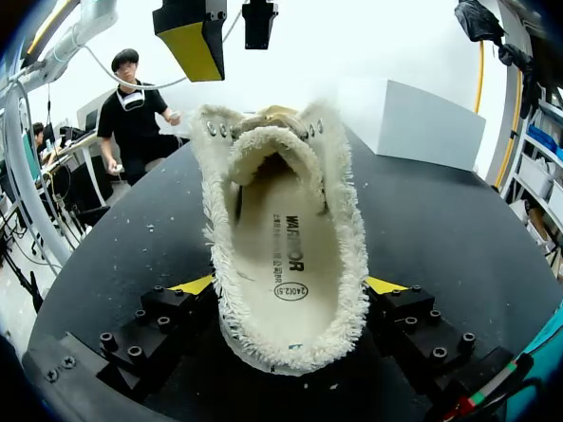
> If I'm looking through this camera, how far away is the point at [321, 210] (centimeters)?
I'd say 12.2 cm.
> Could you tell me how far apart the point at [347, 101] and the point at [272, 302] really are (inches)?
That's roughly 21.6 in.
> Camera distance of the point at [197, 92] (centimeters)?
Around 116.2 cm.
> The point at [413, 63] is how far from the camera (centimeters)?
Depth: 56.6 cm.
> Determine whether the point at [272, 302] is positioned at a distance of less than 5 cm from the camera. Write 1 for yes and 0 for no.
0
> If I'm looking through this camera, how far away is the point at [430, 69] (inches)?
Estimated at 21.1 in.
